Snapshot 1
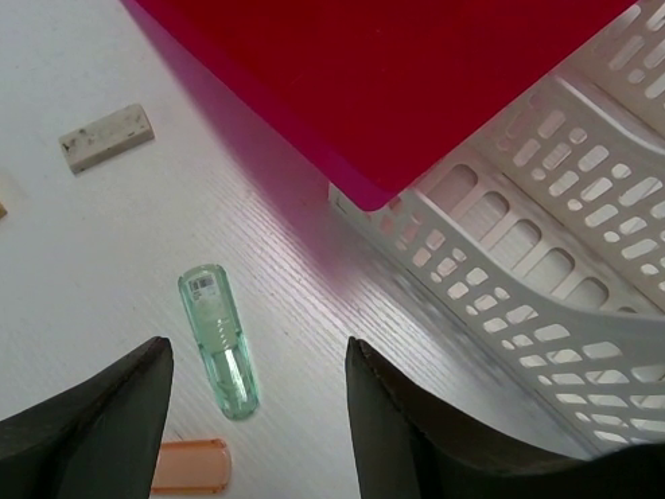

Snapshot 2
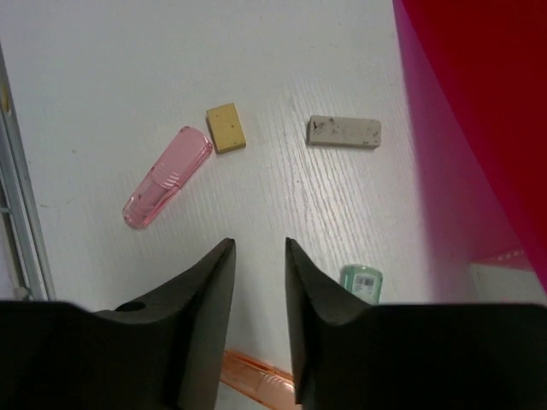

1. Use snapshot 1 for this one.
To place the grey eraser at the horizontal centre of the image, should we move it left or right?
right
